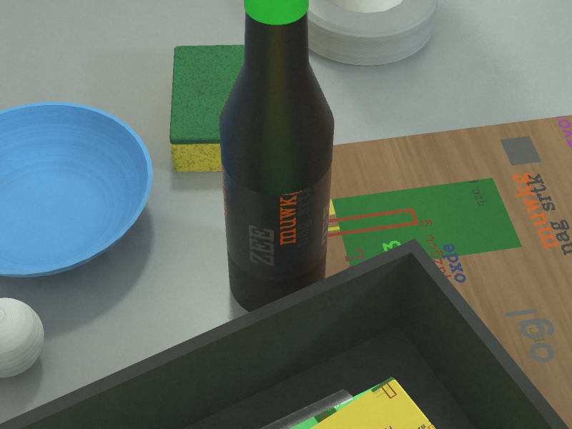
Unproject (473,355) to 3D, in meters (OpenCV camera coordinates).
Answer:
(0.098, 0.074, 0.512)

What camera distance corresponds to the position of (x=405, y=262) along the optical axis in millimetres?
537

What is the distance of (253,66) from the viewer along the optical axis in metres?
0.46

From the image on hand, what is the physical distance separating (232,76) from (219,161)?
0.215ft

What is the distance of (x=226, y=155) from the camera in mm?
505

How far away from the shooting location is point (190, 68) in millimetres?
692

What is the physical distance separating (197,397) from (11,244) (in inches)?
7.14

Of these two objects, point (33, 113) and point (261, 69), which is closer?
point (261, 69)

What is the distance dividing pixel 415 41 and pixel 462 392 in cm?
30.4

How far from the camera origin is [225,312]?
1.964ft

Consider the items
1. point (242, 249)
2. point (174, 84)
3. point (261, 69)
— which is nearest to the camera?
point (261, 69)

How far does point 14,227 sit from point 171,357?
7.86 inches

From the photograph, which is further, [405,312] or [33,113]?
[33,113]

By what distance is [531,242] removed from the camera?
0.63m

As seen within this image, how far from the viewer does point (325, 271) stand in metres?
0.62

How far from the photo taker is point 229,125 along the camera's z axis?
49.2 centimetres

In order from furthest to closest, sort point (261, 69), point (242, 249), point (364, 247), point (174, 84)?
point (174, 84), point (364, 247), point (242, 249), point (261, 69)

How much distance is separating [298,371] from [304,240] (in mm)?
79

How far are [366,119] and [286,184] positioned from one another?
222 millimetres

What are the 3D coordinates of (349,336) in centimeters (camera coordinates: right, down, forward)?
(3.7, 7.1, 56.6)

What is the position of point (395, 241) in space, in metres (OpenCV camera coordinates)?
(0.071, 0.017, 0.634)

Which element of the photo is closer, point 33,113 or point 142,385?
point 142,385

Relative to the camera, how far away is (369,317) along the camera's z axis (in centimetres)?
56.1
